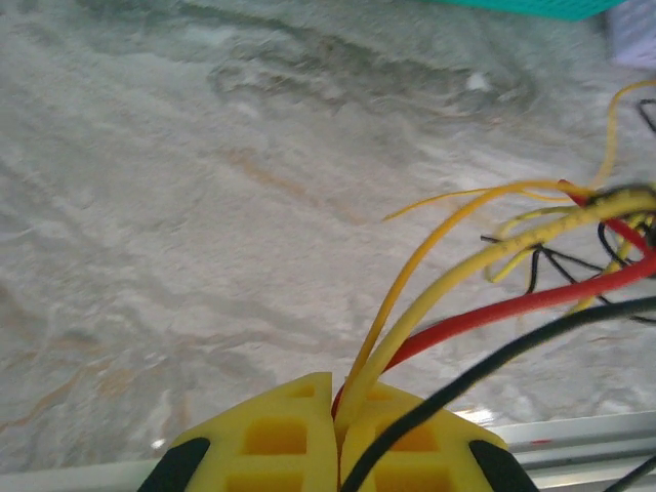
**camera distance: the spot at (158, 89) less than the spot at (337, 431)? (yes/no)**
no

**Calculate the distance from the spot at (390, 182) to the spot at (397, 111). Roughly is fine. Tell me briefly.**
About 0.06 metres, straight-line.

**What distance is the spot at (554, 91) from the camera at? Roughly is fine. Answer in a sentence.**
The depth is 0.36 metres.

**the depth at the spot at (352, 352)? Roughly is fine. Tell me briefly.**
0.30 metres or so.

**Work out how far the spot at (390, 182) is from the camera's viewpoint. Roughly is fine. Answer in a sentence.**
I'd say 0.32 metres.

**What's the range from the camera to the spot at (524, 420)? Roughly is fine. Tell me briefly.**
Roughly 0.33 metres.

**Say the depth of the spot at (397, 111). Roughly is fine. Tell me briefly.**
Around 0.33 metres.

